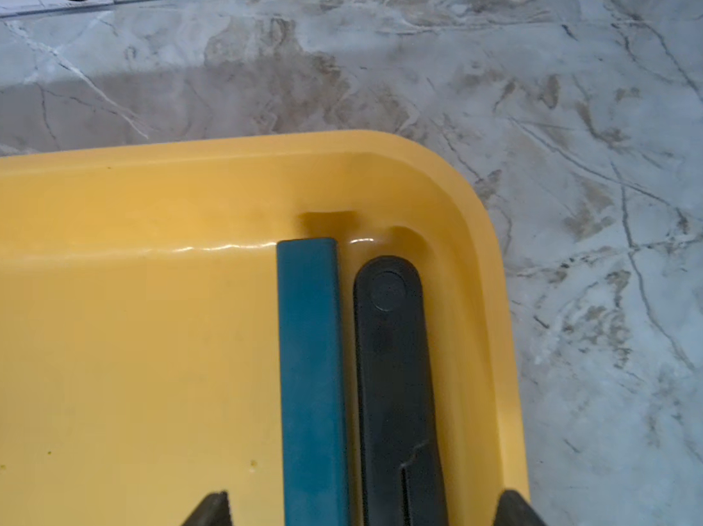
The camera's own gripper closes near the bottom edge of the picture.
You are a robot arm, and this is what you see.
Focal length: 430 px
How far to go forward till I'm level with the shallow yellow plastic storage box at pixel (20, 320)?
130 millimeters in the pointing direction.
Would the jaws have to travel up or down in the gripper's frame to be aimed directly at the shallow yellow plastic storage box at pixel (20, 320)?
For pointing at the shallow yellow plastic storage box at pixel (20, 320), the required vertical shift in the gripper's own frame is down.
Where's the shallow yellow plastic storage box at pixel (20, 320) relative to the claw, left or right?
The shallow yellow plastic storage box at pixel (20, 320)? left.
